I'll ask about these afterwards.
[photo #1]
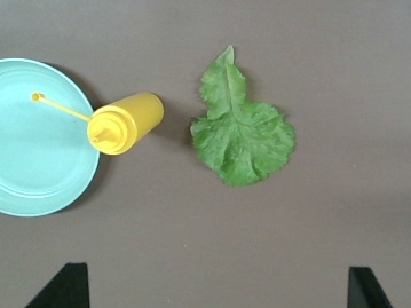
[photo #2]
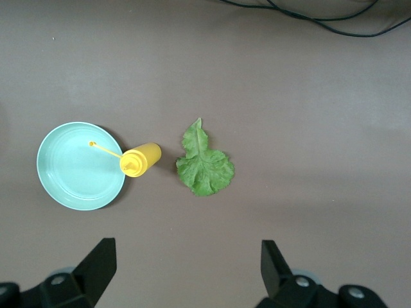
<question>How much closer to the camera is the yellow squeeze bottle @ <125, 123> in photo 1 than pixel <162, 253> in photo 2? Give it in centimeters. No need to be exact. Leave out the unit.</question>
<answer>17</answer>
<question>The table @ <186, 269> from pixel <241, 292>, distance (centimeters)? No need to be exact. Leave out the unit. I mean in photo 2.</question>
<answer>15</answer>
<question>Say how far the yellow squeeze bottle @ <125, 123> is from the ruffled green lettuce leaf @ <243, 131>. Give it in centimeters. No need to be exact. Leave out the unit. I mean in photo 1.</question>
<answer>18</answer>
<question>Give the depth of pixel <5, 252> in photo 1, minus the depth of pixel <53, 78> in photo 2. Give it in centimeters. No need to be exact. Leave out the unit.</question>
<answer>9</answer>
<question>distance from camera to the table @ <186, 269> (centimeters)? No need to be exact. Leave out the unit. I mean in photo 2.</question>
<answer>60</answer>
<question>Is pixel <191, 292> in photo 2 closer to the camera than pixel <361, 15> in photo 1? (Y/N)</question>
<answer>N</answer>
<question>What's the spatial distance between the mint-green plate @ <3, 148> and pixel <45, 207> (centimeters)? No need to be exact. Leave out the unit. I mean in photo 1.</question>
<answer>9</answer>
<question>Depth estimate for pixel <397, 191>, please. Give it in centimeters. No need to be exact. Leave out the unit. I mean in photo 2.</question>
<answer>56</answer>
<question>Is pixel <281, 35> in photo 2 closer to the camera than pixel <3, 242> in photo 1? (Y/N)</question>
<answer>Y</answer>
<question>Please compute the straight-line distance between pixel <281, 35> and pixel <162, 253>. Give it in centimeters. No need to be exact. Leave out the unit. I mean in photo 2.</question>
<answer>56</answer>
